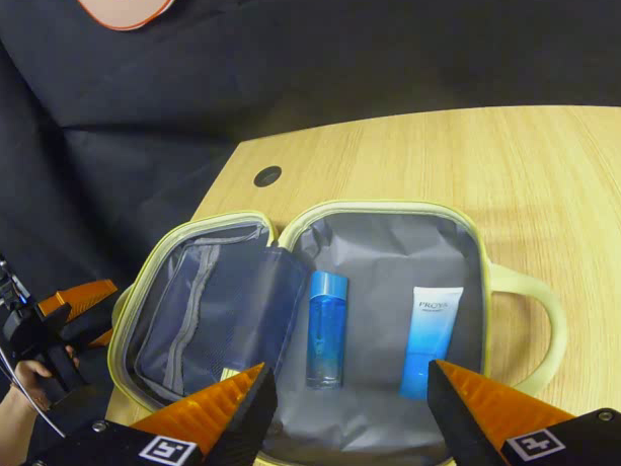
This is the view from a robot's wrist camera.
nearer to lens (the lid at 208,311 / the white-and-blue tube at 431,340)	white-and-blue tube
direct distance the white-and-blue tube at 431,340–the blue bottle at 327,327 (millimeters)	103
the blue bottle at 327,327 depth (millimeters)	315
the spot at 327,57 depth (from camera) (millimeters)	424
